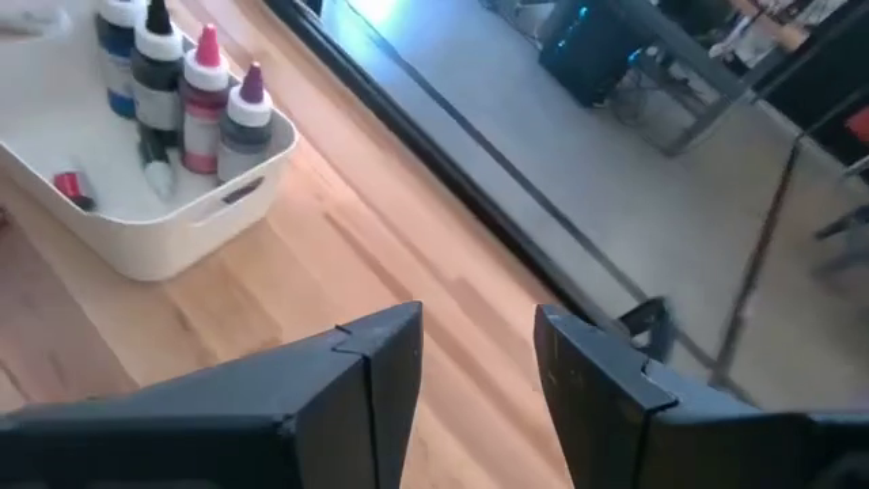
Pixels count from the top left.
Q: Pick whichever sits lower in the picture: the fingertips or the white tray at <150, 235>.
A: The fingertips.
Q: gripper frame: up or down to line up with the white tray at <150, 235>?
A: Down.
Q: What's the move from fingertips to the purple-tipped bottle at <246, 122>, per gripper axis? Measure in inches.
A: 5.6 inches left, 1.2 inches up, 8.2 inches forward.
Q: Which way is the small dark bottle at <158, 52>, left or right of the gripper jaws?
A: Left.
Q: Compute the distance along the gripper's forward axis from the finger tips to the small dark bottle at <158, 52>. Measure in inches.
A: 9.0 inches.
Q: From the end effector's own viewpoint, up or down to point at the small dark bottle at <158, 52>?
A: Up.
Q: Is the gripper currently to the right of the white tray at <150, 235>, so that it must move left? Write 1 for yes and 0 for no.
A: 1
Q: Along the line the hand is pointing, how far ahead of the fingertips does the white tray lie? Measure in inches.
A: 5.5 inches.
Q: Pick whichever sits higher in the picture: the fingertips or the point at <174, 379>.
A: The fingertips.
